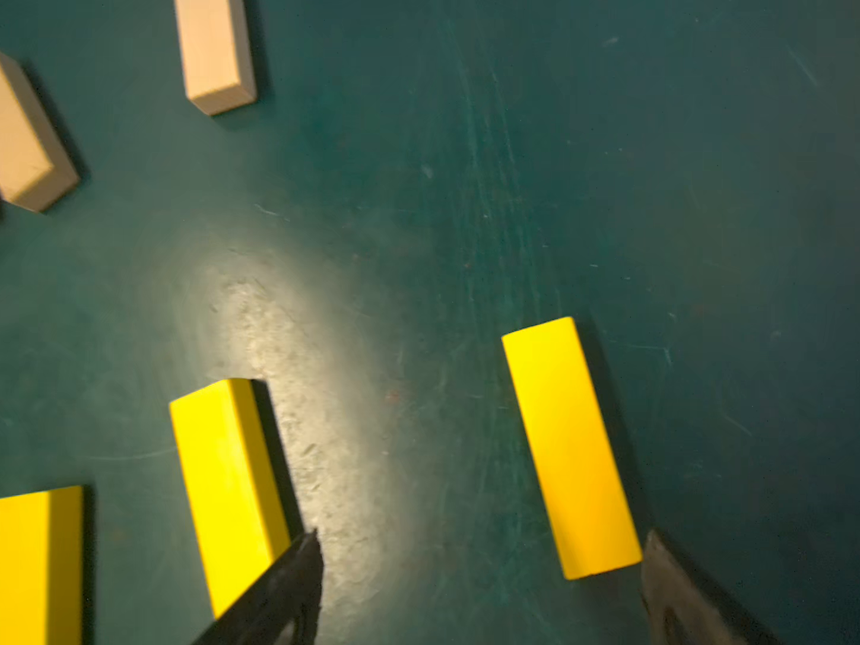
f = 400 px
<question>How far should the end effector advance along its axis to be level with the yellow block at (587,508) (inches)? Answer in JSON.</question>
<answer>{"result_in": 1.9}</answer>
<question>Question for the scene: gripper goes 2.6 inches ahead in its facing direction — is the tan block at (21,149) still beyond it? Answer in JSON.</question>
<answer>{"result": true}</answer>
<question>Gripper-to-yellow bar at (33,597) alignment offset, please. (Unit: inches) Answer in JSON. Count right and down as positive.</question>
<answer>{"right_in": -7.6, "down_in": 3.3}</answer>
